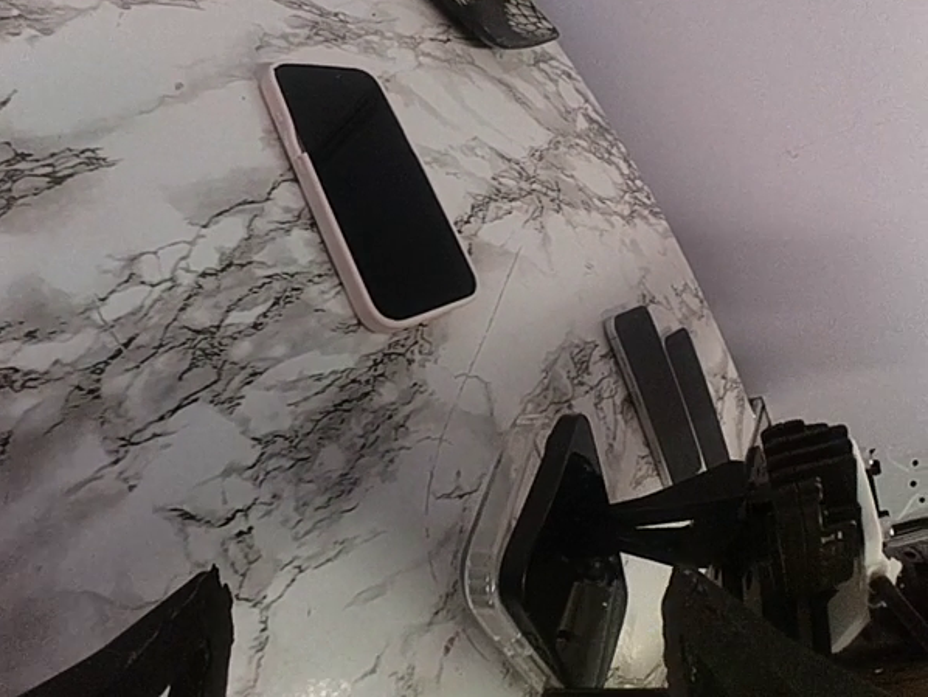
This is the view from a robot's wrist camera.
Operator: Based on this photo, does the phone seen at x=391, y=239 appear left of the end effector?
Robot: Yes.
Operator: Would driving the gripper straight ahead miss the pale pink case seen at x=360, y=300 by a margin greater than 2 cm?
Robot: Yes.
